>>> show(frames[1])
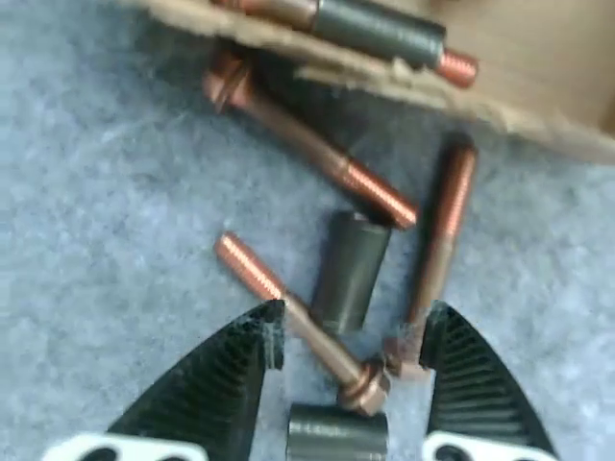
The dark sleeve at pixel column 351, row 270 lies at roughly 131 millimeters from the camera.
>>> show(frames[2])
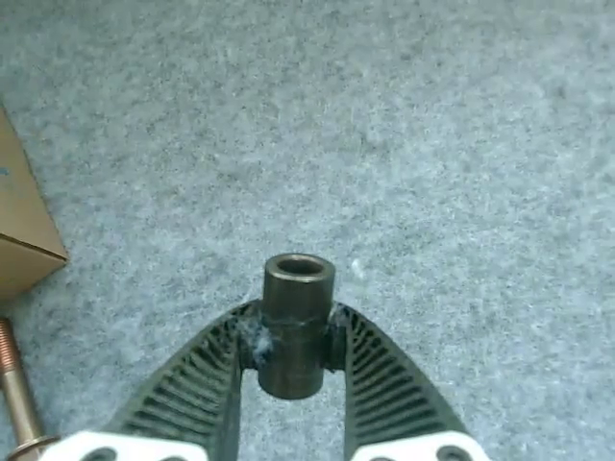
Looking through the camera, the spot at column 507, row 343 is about 178 millimeters away.
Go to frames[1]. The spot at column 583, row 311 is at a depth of 147 millimeters.
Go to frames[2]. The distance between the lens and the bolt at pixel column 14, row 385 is 194 millimeters.
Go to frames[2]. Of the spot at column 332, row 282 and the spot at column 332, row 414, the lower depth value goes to the spot at column 332, row 282.
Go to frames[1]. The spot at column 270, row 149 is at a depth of 137 millimeters.
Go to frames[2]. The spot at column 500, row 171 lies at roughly 201 millimeters from the camera.
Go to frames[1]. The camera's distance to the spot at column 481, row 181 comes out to 138 millimeters.
